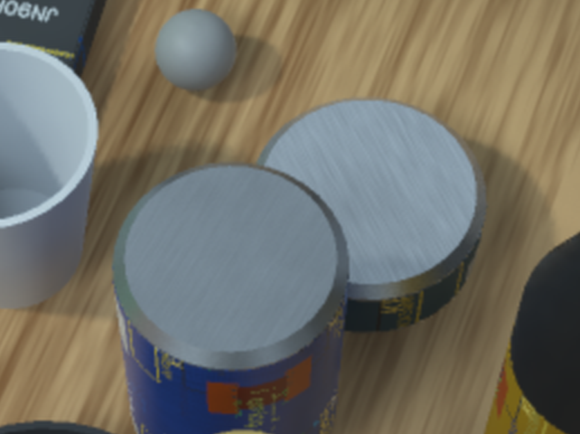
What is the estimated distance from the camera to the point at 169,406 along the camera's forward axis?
24.52 inches

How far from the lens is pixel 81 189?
0.657 m

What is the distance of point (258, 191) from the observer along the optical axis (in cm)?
61.2

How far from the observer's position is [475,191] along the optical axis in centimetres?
70.1

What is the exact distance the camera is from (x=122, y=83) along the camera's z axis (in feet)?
2.507

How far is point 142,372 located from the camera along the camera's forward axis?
2.027 feet

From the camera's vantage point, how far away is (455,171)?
70.5 cm
